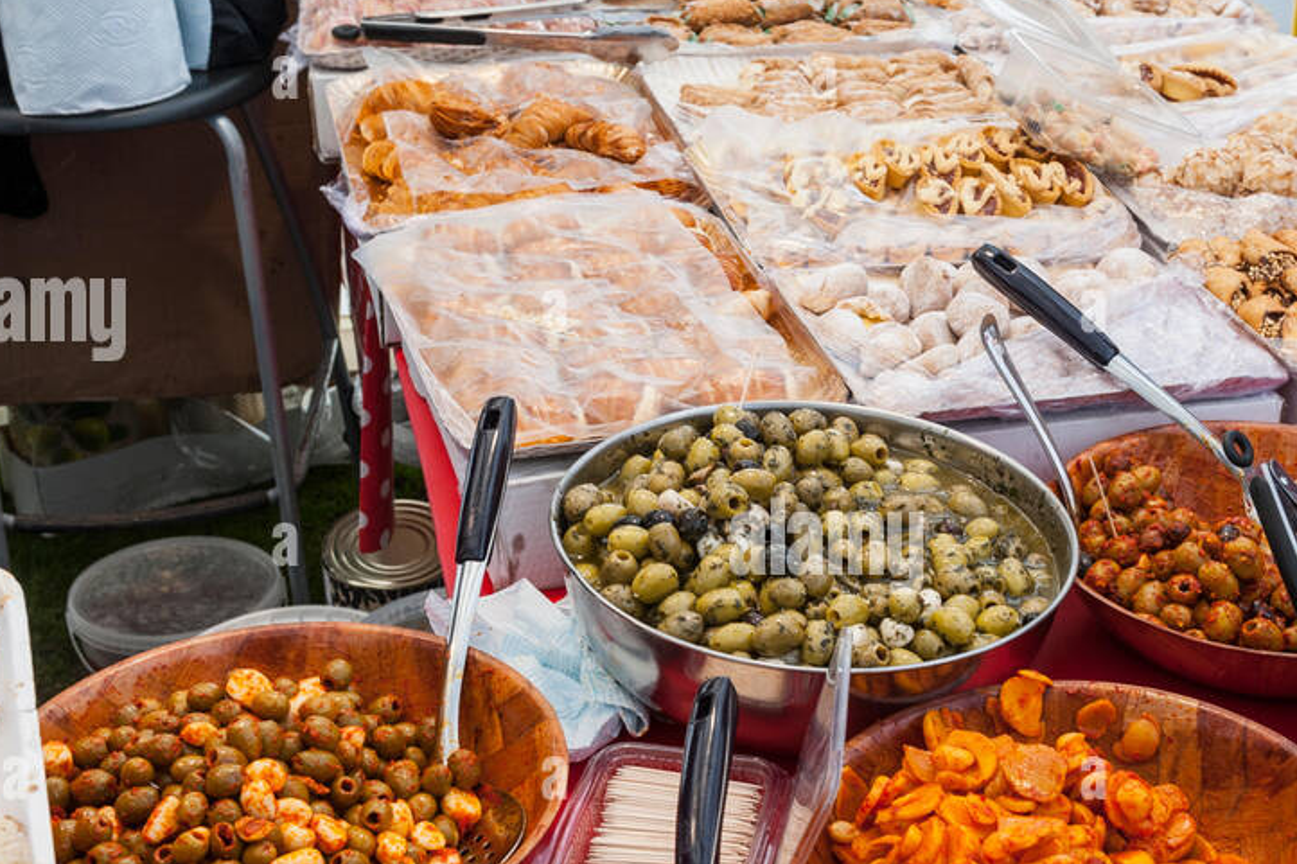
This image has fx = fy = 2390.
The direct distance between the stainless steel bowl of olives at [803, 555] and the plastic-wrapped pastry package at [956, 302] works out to 1.4 ft.
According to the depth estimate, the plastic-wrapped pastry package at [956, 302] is 5.9 ft from the camera.
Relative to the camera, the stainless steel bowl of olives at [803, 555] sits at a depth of 4.7 ft.
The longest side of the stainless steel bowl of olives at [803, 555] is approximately 1.0 ft.
